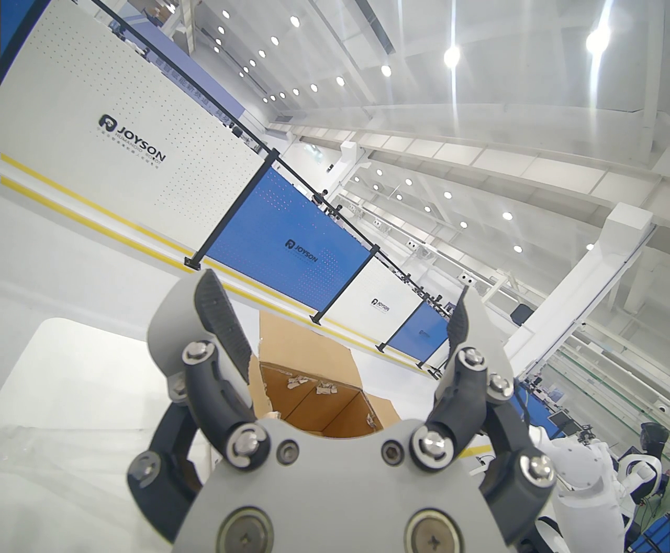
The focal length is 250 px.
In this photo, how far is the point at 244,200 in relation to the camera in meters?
2.061

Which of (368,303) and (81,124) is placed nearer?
(81,124)

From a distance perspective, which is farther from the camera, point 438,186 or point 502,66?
point 438,186

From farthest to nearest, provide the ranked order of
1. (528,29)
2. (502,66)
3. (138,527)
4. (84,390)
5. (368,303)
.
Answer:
(502,66)
(528,29)
(368,303)
(84,390)
(138,527)

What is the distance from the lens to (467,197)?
29.775 ft

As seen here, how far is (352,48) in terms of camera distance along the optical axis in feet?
28.205

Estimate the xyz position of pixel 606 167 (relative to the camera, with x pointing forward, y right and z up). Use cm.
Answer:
(558.3, 651.9, 270.3)

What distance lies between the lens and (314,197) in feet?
7.586

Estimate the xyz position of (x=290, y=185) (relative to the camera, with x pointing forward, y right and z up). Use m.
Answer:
(2.160, -0.438, 0.794)

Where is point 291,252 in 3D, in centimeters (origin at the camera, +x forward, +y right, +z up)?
(248.8, -49.4, 24.2)

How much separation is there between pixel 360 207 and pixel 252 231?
9559 mm

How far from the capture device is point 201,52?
35.149ft

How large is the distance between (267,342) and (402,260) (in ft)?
32.783

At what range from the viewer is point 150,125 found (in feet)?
5.085

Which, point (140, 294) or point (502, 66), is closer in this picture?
point (140, 294)

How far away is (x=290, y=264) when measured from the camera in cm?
254.2

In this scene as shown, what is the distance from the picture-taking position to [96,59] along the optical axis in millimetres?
1264

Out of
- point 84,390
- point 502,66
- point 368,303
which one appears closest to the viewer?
point 84,390

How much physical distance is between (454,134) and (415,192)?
2.643 meters

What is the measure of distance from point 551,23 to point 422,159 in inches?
207.10

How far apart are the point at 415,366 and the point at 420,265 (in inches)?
235.91

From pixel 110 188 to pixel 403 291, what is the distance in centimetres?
321.5

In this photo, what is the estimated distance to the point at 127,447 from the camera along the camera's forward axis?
0.335 m
